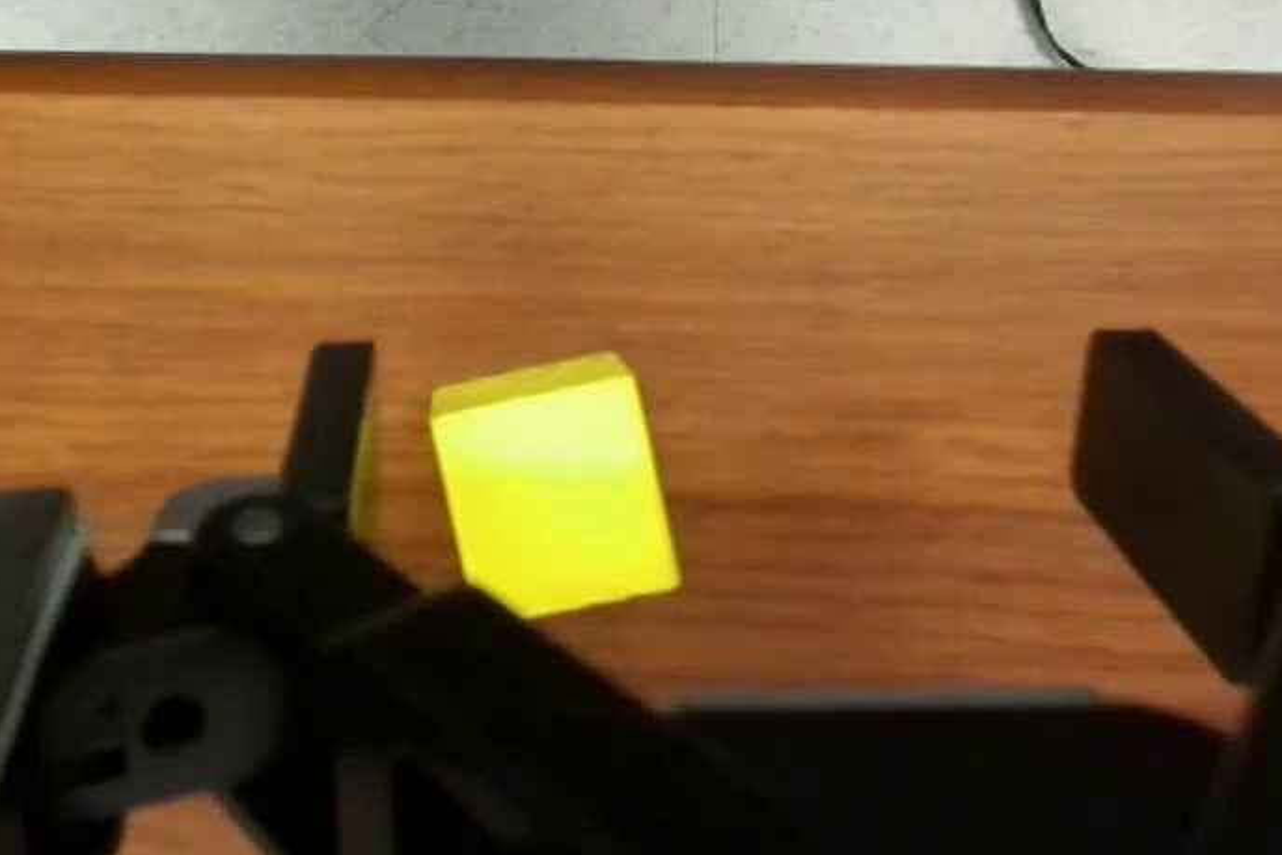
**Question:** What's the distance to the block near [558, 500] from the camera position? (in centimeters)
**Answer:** 20.6 centimeters

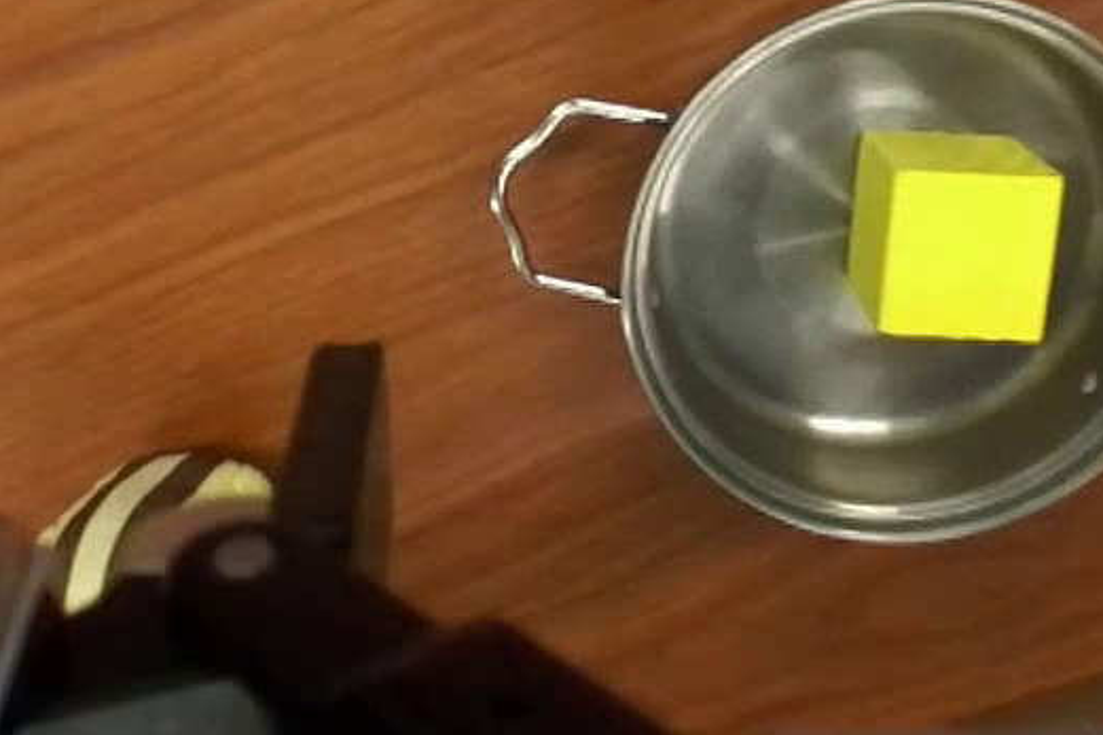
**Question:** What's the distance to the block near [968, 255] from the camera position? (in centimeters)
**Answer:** 27.5 centimeters

